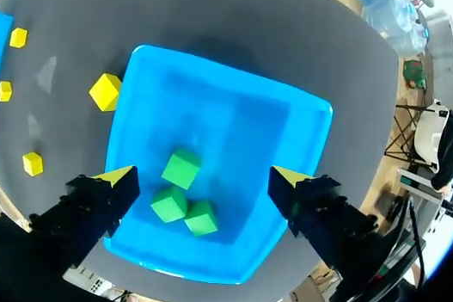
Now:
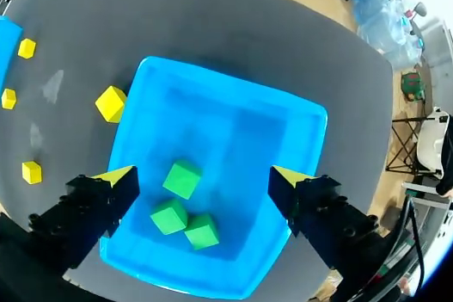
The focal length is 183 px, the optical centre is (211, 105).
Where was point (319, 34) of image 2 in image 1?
[326, 18]
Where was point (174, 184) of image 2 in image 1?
[173, 174]
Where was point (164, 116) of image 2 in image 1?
[161, 103]
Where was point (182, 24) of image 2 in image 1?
[179, 3]
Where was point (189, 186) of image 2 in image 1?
[188, 177]
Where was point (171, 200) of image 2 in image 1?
[171, 189]
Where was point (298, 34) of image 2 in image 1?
[304, 16]
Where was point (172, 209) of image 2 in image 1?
[172, 198]
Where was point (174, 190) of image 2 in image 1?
[174, 181]
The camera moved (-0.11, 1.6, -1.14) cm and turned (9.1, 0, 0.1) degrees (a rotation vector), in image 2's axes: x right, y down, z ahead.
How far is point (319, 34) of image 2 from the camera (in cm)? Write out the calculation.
Same point in image 1: (326, 18)
Lens distortion: too large to triangulate
Depth by eye ≈ 22.1 cm
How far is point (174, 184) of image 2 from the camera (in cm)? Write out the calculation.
Same point in image 1: (173, 174)
Lens distortion: too large to triangulate
Depth by eye ≈ 16.3 cm
